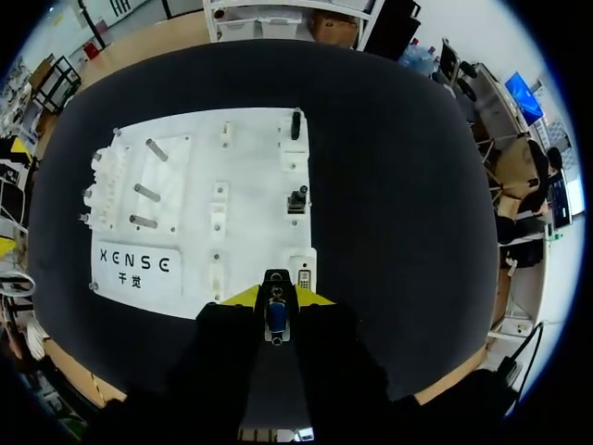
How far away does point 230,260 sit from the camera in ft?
0.619

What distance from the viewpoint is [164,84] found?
0.766 feet

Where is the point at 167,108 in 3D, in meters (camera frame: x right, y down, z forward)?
(-0.180, -0.165, 0.224)

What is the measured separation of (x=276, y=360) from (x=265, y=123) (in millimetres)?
277

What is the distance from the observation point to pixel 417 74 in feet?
0.971

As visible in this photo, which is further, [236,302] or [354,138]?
[354,138]

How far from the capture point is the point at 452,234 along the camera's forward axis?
22.0 cm

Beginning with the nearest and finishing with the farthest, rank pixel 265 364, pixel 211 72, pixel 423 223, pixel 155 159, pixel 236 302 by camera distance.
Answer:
pixel 236 302 → pixel 265 364 → pixel 155 159 → pixel 423 223 → pixel 211 72

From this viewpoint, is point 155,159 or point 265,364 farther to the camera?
point 155,159

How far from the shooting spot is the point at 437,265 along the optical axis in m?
0.209

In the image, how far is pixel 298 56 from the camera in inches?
10.35

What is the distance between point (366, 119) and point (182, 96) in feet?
0.912

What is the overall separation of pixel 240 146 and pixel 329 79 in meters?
0.190

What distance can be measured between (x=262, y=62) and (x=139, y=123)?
0.729ft

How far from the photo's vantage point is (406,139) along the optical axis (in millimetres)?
243

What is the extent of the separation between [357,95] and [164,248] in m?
0.340

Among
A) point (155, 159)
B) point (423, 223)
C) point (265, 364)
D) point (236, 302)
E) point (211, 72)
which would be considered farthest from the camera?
point (211, 72)

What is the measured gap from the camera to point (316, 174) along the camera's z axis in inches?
8.58

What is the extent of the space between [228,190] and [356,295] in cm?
18.0

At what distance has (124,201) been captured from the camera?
0.189m

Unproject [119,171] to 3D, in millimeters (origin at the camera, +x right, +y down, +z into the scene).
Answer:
(-221, -60, 186)

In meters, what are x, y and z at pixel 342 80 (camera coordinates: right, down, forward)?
(0.093, -0.226, 0.256)

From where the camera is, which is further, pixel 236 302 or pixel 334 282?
pixel 334 282
